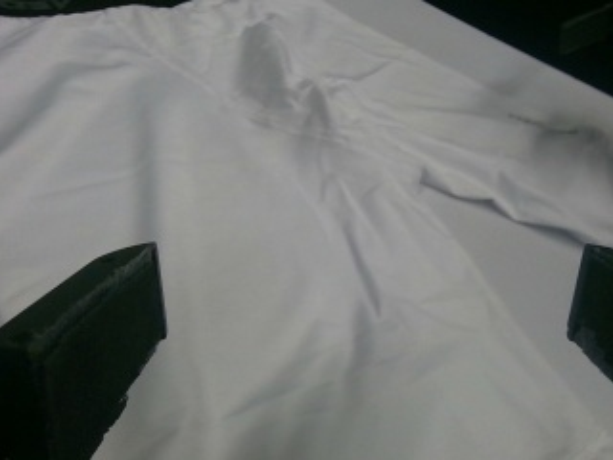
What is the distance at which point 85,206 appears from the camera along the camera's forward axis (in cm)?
19.9

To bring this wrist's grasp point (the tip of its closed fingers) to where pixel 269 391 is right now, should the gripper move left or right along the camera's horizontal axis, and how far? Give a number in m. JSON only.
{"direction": "left", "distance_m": 0.030}

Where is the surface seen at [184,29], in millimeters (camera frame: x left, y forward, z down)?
(97, 339, -161)

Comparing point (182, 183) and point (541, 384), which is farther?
point (182, 183)

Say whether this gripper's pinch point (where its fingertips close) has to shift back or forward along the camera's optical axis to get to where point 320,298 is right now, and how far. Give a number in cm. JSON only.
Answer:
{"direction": "forward", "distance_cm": 8.2}

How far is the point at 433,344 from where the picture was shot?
192mm

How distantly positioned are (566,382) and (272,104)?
237mm

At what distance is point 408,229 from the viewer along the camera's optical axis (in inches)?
9.51

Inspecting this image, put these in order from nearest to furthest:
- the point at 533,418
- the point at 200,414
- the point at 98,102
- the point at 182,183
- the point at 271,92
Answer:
the point at 200,414 < the point at 533,418 < the point at 182,183 < the point at 98,102 < the point at 271,92

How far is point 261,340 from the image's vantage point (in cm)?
17.4

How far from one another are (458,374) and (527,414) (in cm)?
3.4

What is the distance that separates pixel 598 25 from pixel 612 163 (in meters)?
0.122

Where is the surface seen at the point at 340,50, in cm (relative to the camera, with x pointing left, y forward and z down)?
(-3.2, 38.7, -16.7)

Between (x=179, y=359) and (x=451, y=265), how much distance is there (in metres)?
0.150

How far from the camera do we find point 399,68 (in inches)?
15.45

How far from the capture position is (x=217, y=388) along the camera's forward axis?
15.7 cm

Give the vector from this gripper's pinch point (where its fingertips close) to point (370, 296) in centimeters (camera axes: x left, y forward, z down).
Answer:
(-1.6, 8.9, 2.5)

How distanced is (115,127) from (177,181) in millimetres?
54

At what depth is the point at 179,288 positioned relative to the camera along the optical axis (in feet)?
0.597

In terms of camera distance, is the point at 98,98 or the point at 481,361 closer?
the point at 481,361

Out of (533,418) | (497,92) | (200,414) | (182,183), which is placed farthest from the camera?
(497,92)

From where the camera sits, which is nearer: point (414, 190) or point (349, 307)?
point (349, 307)

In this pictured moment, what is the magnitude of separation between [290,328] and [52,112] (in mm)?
180

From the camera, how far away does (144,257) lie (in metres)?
0.084

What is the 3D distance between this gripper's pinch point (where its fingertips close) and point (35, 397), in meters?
0.078

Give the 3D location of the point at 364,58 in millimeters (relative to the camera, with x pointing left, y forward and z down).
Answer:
(-56, 390, -162)

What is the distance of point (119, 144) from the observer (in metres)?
0.232
